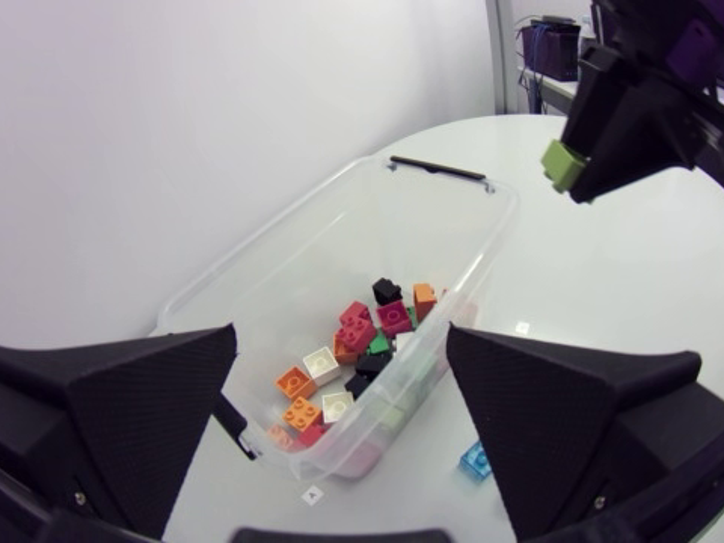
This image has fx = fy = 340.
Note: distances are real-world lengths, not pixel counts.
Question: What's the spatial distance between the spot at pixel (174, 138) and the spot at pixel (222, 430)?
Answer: 41.1 cm

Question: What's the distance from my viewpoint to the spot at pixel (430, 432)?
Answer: 31.1 cm

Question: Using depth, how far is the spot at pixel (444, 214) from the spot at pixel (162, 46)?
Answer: 44.9 cm

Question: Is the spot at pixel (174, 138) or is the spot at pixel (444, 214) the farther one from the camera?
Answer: The spot at pixel (174, 138)

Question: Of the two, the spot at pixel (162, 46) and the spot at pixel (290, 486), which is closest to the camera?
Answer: The spot at pixel (290, 486)

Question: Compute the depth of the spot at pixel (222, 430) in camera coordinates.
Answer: 34.4 cm

